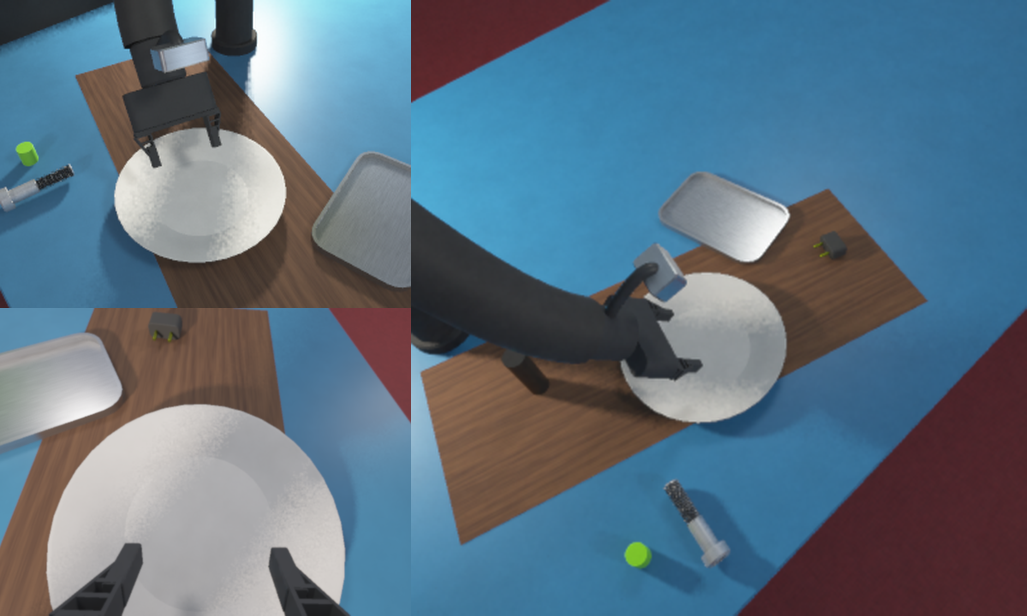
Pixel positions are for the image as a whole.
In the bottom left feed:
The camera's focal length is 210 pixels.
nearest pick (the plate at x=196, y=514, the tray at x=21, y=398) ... The plate
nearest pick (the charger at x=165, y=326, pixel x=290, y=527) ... Pixel x=290, y=527
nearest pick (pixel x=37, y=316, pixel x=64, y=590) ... Pixel x=64, y=590
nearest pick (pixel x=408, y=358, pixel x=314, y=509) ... Pixel x=314, y=509
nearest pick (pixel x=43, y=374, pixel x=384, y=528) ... Pixel x=384, y=528
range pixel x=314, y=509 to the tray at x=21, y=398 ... 31.2 centimetres
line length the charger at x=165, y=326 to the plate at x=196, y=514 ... 23.2 centimetres
